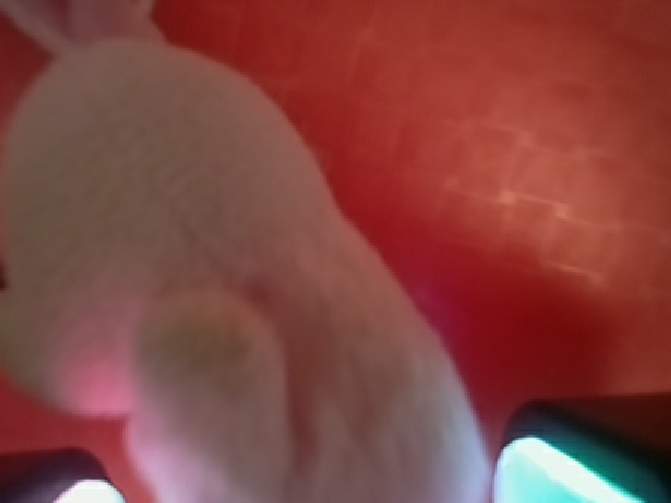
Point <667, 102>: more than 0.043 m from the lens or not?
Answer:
yes
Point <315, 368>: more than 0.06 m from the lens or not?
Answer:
no
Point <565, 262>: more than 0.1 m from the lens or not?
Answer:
no
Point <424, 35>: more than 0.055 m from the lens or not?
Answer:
yes
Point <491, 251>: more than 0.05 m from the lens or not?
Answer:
yes
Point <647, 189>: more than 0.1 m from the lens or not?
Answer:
no
